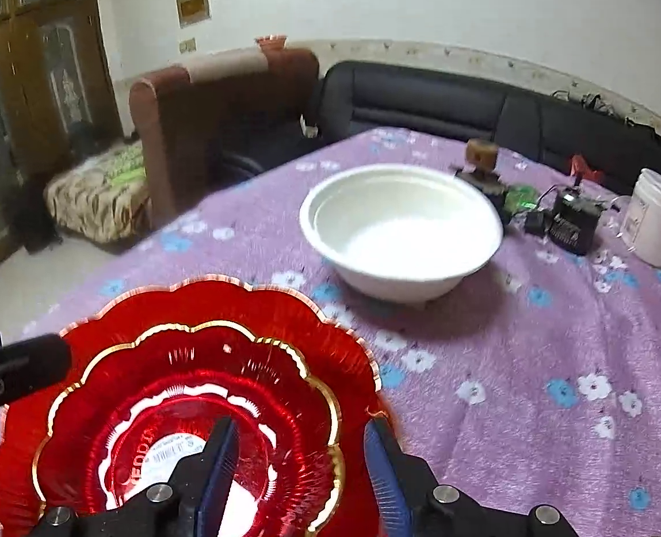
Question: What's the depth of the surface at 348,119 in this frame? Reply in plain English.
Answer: The camera is separated from the surface at 348,119 by 150cm.

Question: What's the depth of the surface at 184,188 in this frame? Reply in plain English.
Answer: The camera is separated from the surface at 184,188 by 129cm.

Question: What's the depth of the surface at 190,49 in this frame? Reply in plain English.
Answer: The camera is separated from the surface at 190,49 by 202cm.

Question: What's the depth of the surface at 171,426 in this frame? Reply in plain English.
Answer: The camera is separated from the surface at 171,426 by 17cm.

